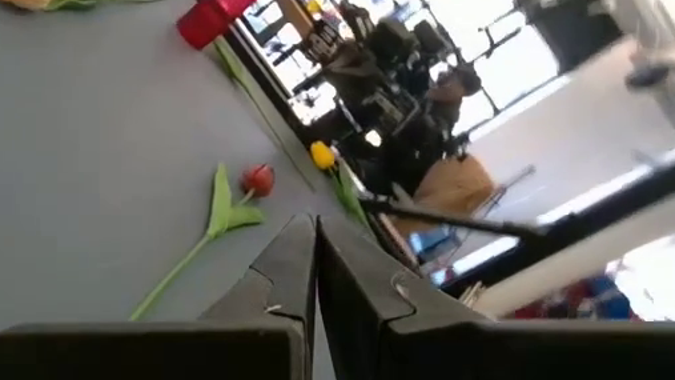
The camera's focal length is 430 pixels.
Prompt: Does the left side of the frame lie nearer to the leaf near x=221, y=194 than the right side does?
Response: Yes

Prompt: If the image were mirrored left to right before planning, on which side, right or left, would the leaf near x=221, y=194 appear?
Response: Right

